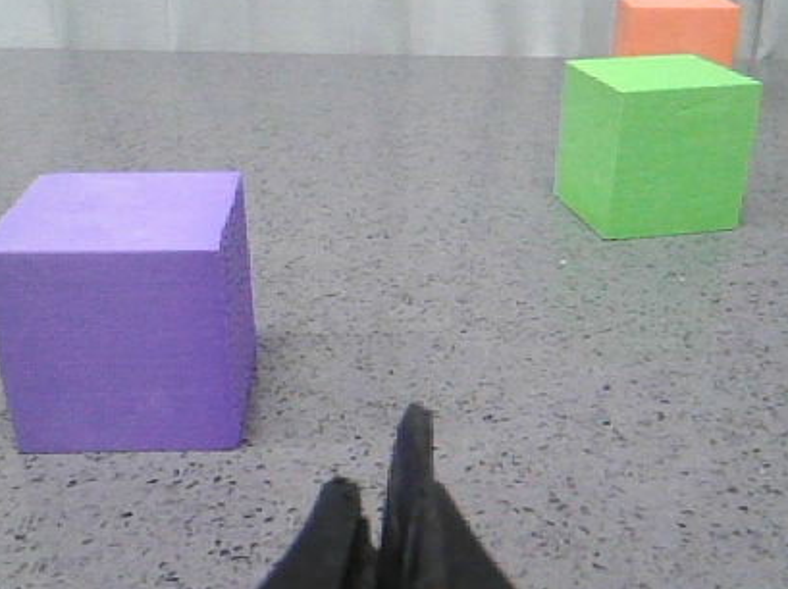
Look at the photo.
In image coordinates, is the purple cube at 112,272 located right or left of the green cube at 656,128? Left.
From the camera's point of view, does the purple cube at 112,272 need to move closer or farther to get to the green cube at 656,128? Farther.
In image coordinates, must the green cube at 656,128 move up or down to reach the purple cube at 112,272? Down.
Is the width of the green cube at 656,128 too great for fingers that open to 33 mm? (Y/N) Y.
